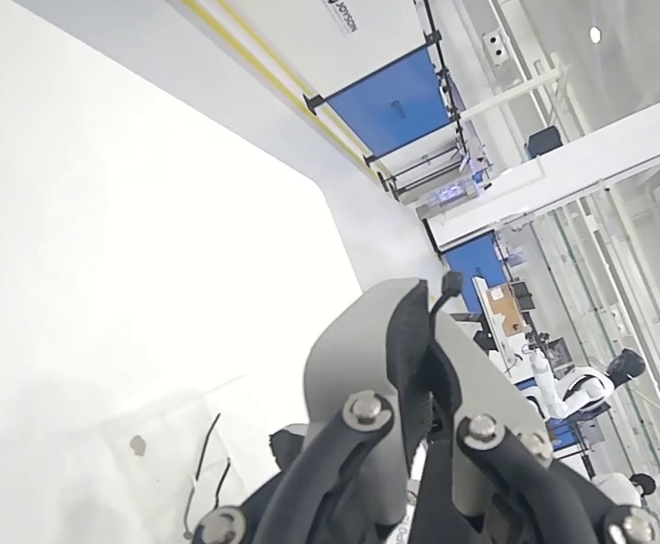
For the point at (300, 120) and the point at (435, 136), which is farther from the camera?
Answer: The point at (435, 136).
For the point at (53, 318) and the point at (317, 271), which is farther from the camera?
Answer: The point at (317, 271).
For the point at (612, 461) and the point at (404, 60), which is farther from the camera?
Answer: The point at (612, 461).
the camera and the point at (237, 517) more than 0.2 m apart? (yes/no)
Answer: No.
